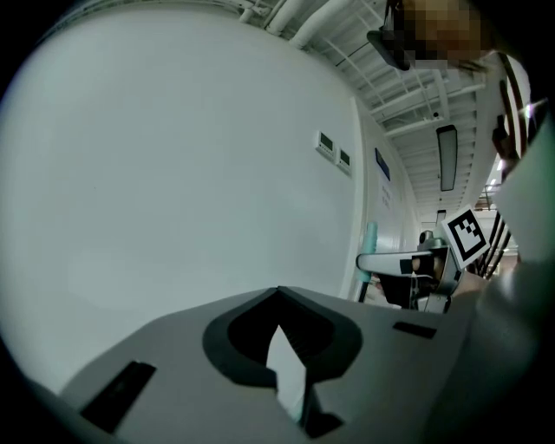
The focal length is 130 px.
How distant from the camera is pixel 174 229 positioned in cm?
20.7

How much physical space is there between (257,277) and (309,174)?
0.32 meters

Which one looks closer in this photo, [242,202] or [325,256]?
[242,202]

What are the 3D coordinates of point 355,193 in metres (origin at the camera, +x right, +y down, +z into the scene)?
(0.335, -0.122, 0.508)

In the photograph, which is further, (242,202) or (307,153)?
(307,153)

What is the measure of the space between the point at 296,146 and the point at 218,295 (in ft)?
1.42

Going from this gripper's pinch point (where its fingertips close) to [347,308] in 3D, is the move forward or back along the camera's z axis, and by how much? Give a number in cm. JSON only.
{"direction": "back", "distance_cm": 4.4}

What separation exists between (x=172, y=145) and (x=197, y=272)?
0.26 metres

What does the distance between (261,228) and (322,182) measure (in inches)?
10.04

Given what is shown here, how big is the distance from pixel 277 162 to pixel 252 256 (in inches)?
9.48

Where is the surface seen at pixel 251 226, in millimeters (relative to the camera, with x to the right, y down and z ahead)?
(-55, 10, 284)

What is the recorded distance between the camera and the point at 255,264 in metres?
0.28

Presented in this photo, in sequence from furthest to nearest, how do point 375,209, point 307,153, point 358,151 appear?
point 375,209, point 358,151, point 307,153

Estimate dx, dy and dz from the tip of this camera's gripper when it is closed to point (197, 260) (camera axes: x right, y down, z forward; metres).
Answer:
(-0.162, 0.021, 0.115)

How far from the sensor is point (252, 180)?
287mm

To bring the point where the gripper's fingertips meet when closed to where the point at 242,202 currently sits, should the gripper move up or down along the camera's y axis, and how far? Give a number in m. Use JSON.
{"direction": "up", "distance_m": 0.096}

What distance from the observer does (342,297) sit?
44.1 centimetres

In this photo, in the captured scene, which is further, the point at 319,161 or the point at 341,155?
the point at 341,155

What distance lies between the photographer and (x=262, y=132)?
0.990 feet

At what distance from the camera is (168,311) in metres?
0.19

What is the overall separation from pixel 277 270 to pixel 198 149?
1.073 feet

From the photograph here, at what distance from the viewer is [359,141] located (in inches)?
21.06

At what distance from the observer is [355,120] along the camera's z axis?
56.3cm

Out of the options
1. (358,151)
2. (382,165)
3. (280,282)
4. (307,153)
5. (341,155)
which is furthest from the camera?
(382,165)

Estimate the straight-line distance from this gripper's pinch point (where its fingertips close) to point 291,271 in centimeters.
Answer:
23.9

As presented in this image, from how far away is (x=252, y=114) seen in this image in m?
0.29

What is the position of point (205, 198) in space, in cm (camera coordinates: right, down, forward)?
(-14.2, -4.7, 23.7)
